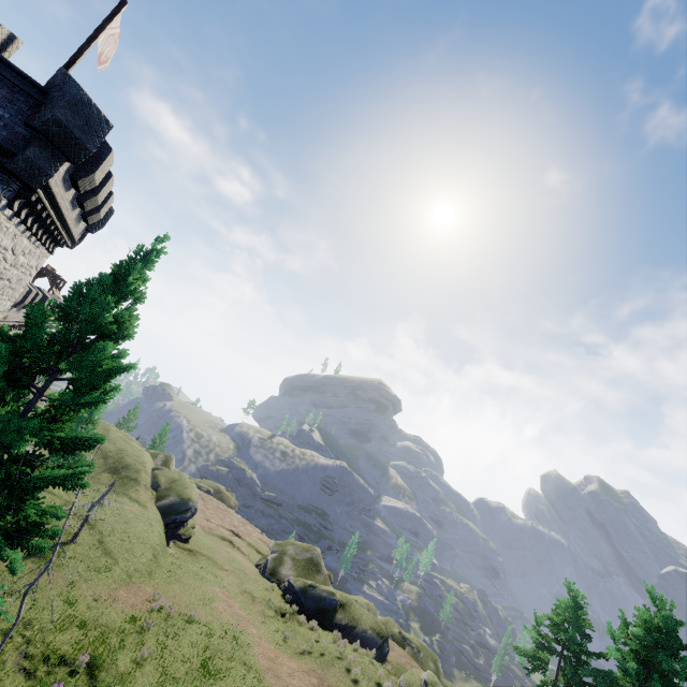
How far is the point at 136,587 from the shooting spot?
77.0ft

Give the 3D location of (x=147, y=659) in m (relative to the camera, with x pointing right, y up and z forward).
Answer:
(-9.89, -15.96, 17.34)

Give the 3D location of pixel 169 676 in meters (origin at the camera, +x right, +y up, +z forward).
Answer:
(-8.59, -16.42, 16.92)

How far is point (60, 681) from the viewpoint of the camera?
45.1ft

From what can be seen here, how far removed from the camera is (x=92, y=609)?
19000 millimetres

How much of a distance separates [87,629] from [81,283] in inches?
758

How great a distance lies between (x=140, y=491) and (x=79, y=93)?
40317 mm

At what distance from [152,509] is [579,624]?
38.1 meters

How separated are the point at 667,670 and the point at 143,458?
5246 cm

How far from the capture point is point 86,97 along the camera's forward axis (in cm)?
1031

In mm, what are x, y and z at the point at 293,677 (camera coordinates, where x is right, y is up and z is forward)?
(-3220, -21568, 22156)

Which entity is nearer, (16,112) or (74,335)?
(74,335)

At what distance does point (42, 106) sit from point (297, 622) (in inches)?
1521

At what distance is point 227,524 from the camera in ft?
194

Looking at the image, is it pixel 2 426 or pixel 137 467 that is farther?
pixel 137 467

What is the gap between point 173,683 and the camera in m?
16.6

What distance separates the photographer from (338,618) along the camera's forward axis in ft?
103

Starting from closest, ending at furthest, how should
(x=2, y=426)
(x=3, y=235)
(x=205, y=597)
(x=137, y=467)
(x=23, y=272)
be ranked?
(x=2, y=426) < (x=3, y=235) < (x=23, y=272) < (x=205, y=597) < (x=137, y=467)

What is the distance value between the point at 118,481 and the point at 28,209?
1441 inches

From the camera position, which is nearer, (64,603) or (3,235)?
(3,235)

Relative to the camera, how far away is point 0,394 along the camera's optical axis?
7.94 meters

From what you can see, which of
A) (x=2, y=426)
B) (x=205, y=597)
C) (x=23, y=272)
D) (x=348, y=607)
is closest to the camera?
(x=2, y=426)

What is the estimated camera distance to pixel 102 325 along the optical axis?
30.1 feet
